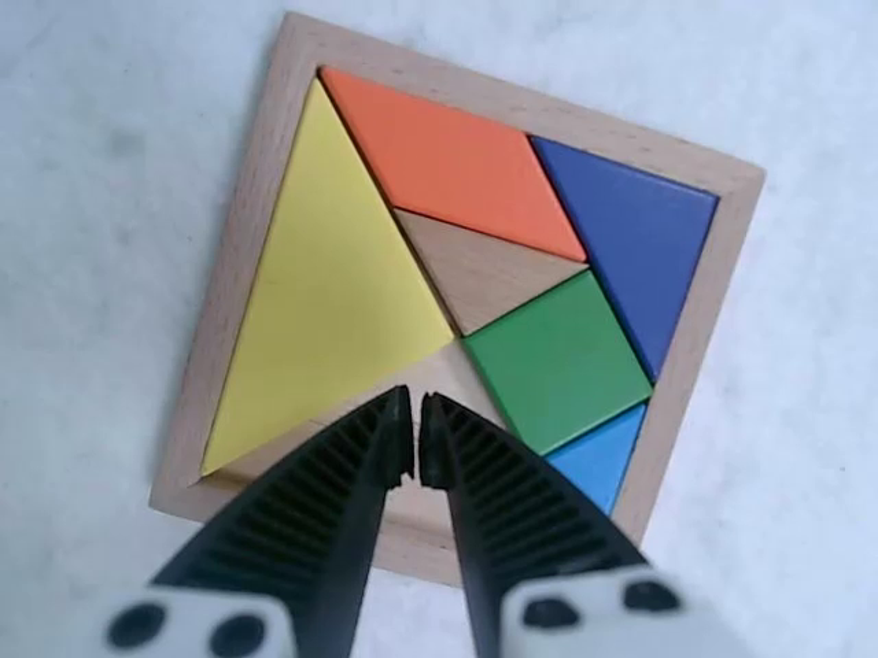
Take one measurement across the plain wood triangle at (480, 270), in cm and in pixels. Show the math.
Actual size ≈ 2.4 cm
Opposite edges: (464, 329), (490, 237)
Size in the image = √((490 − 464)² + (329 − 237)²) = 96 px
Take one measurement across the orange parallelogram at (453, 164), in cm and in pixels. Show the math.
Actual size ≈ 2.7 cm
Opposite edges: (436, 219), (470, 113)
Size in the image = √((470 − 436)² + (219 − 113)²) = 111 px
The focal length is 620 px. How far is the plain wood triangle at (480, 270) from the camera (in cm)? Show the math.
Distance from the camera = focal length × actual size / size in the image = 620 × 2.4 / 96 = 15.5 cm
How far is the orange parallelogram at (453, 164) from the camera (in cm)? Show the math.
Distance from the camera = focal length × actual size / size in the image = 620 × 2.7 / 111 = 15.1 cm
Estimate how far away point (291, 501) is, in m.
0.097
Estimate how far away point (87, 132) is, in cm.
15.6
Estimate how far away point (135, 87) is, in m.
0.155
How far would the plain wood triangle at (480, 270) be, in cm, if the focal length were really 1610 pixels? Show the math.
Distance from the camera = focal length × actual size / size in the image = 1610 × 2.4 / 96 = 40.2 cm
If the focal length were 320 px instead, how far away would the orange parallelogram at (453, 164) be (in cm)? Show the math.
Distance from the camera = focal length × actual size / size in the image = 320 × 2.7 / 111 = 7.8 cm
